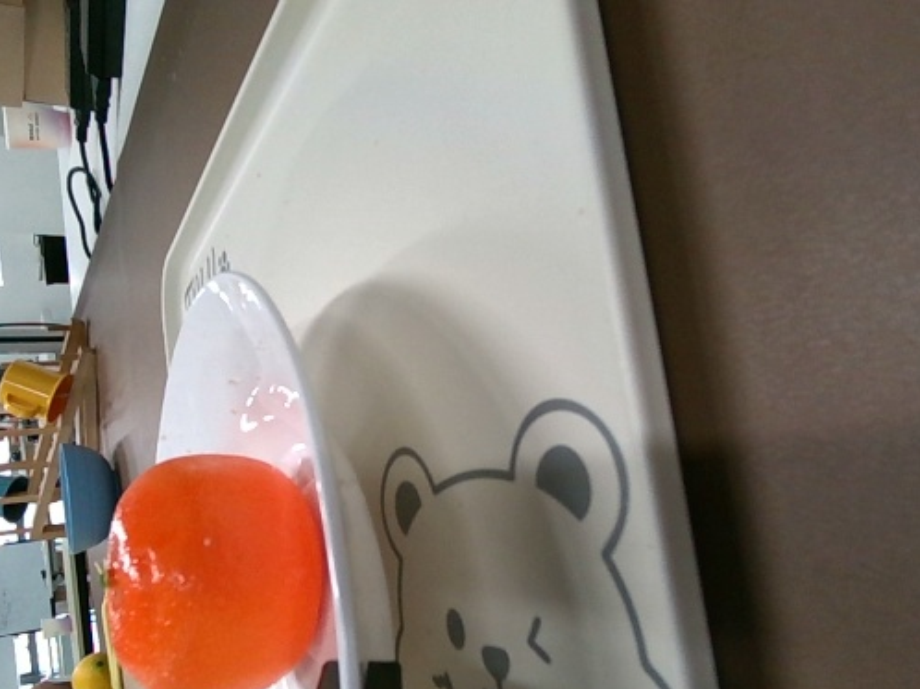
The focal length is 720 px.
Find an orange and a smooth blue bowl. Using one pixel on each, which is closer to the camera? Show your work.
Orange: at (215, 555), depth ≈ 18.3 cm
Smooth blue bowl: at (91, 488), depth ≈ 82.4 cm
Depths: 18.3 < 82.4
Closer to the camera: orange
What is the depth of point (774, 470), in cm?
10.9
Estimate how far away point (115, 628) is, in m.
0.186
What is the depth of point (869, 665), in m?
0.099
